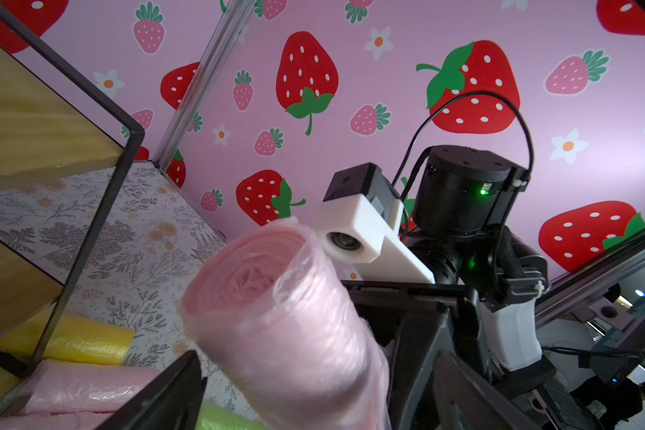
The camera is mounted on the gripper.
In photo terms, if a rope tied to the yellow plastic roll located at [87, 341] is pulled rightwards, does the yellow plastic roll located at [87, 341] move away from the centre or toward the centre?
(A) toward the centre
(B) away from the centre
A
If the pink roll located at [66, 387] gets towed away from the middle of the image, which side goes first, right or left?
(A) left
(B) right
A
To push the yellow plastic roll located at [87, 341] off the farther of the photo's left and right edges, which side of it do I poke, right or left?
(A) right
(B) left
B
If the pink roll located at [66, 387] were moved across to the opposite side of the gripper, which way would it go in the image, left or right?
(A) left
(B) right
B
